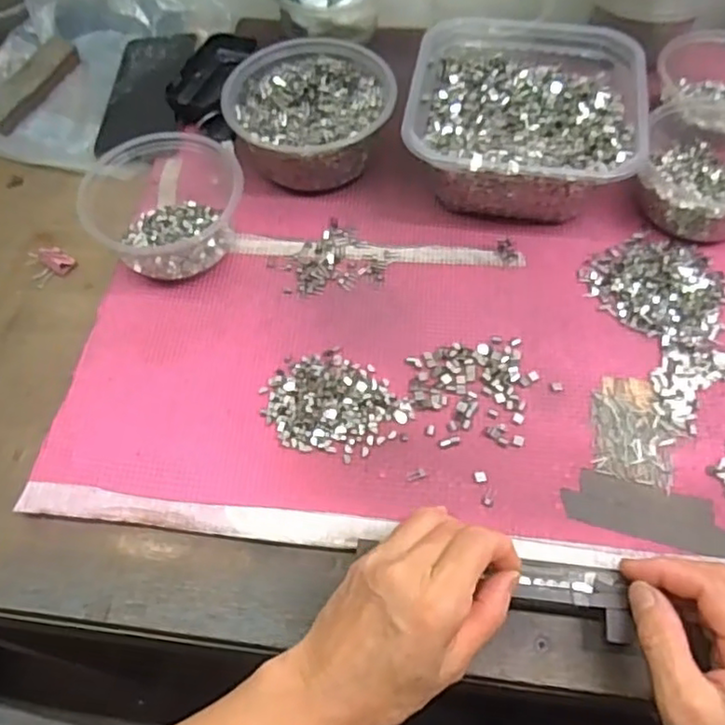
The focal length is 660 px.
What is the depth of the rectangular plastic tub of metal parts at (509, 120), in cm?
53.0
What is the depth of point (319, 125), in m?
0.518
